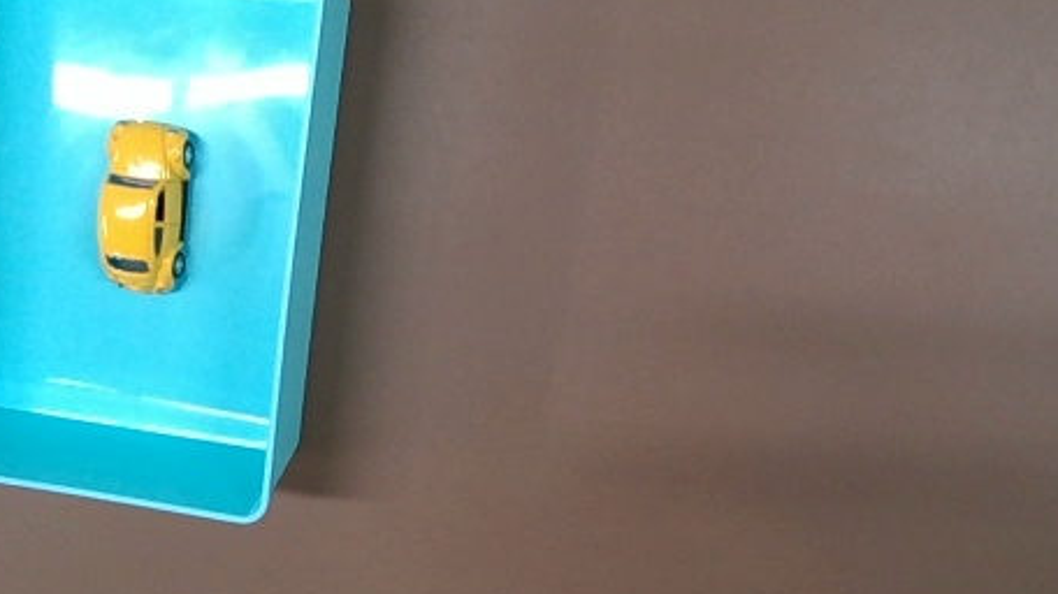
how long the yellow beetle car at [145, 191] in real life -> Approx. 4.1 inches.
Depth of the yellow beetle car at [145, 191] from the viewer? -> Approx. 21.0 inches.
